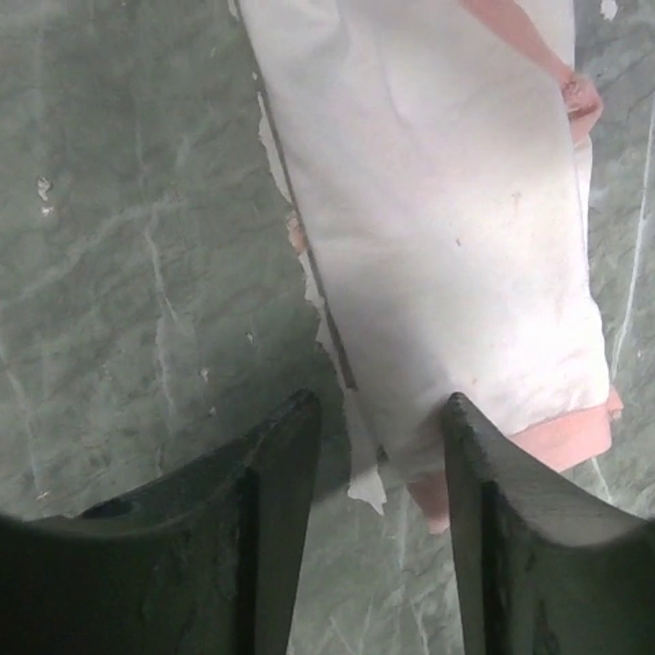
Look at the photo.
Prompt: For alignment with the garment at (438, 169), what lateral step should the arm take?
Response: right 1.5 centimetres

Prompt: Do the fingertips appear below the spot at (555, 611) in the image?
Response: no

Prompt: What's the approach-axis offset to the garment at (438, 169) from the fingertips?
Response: around 4.1 centimetres

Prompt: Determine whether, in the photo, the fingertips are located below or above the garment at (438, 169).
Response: below

